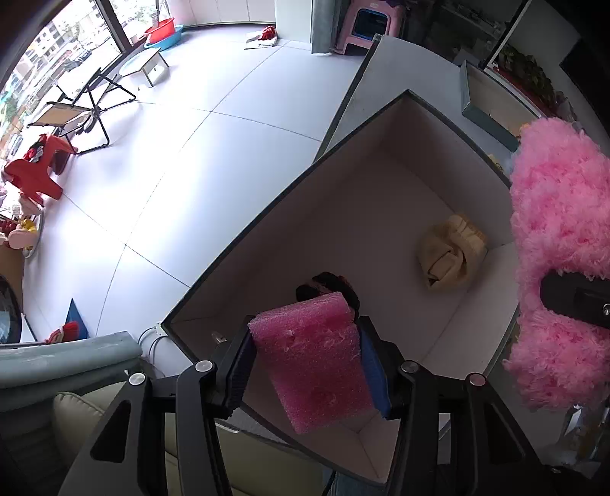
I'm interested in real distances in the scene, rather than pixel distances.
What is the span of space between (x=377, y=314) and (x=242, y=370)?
0.167 metres

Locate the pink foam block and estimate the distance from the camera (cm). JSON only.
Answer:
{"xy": [315, 359], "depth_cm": 10.3}

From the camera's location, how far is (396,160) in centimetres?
24.6

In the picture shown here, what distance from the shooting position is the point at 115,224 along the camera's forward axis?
0.789 meters

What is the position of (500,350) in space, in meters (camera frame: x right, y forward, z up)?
(0.148, 0.124, -0.069)

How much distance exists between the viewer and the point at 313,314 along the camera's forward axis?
0.352 feet

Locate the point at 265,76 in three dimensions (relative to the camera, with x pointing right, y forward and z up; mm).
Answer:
(-222, 962, 981)

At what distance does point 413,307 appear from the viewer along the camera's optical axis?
222 millimetres

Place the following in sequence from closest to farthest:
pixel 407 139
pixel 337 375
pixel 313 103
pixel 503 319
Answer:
1. pixel 337 375
2. pixel 503 319
3. pixel 407 139
4. pixel 313 103

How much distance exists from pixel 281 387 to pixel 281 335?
0.087ft

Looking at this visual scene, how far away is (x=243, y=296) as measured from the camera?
216mm

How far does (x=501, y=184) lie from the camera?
162 mm

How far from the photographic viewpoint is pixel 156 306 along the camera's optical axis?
0.730m

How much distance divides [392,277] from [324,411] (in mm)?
160

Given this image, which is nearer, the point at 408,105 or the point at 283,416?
the point at 283,416

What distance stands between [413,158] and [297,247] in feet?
0.543

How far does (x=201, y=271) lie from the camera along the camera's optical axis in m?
0.759

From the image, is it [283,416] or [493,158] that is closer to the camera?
[283,416]

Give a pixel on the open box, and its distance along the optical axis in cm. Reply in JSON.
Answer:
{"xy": [381, 160], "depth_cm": 24.6}
